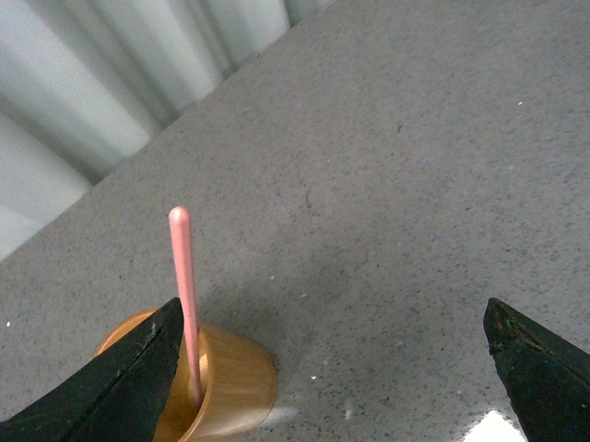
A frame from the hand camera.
Measured from the fingertips, the cup is 150 mm away.
